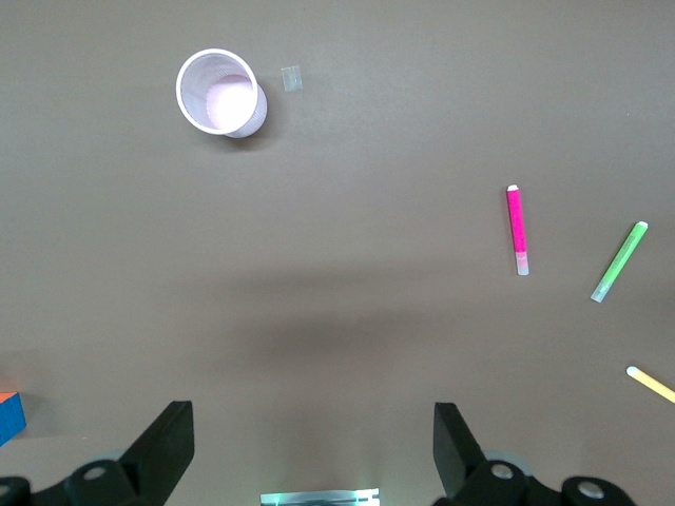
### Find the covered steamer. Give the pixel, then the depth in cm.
not in this picture

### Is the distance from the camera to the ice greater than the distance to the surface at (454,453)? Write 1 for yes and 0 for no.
no ice in this image

